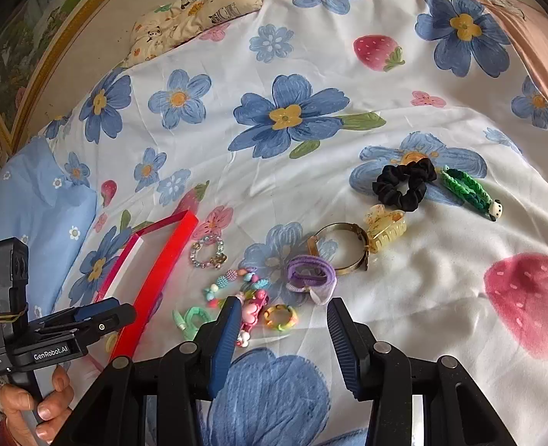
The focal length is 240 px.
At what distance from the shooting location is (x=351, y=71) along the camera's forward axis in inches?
17.77

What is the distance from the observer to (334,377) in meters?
0.137

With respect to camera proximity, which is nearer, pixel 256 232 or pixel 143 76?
pixel 256 232

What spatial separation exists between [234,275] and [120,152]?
0.644 m

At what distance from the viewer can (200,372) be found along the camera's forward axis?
66 mm

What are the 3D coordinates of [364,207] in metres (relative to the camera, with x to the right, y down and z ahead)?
(0.097, -0.017, 0.240)

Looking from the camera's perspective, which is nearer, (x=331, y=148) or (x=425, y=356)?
(x=425, y=356)

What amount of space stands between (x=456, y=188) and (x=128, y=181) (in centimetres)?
82.0

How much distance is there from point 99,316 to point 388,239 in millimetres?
258

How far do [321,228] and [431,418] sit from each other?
0.220 metres

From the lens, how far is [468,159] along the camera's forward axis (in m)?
0.215

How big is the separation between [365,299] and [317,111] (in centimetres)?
41.4

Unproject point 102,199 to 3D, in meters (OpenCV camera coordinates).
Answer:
(-0.650, -0.102, 0.725)

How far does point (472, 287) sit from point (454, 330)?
0.045 metres

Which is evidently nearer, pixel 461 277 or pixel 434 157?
pixel 461 277

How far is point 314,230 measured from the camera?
256 mm

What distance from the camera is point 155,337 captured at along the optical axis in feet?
0.772

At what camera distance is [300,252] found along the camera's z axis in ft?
0.807

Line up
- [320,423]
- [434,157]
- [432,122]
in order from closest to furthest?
[320,423] → [434,157] → [432,122]

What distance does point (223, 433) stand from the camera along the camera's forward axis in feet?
0.408

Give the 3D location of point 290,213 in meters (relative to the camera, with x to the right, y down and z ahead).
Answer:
(0.021, -0.011, 0.289)

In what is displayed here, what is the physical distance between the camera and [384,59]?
0.408 metres

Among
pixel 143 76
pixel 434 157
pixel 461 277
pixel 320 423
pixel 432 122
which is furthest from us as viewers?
pixel 143 76
